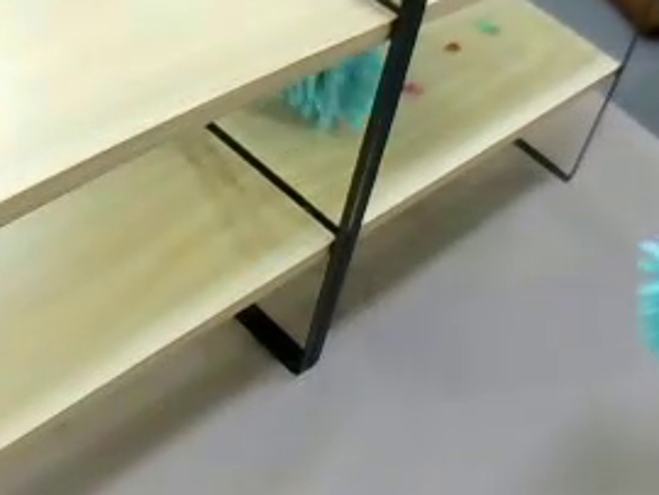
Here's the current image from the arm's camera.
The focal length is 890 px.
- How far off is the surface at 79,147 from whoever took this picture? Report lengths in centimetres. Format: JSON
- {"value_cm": 35.8}
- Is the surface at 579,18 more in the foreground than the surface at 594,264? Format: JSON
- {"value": false}
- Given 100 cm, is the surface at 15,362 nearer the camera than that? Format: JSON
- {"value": true}
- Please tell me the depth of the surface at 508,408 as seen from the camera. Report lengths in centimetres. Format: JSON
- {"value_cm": 74.0}
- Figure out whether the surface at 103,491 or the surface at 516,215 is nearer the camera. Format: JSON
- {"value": "surface at 103,491"}
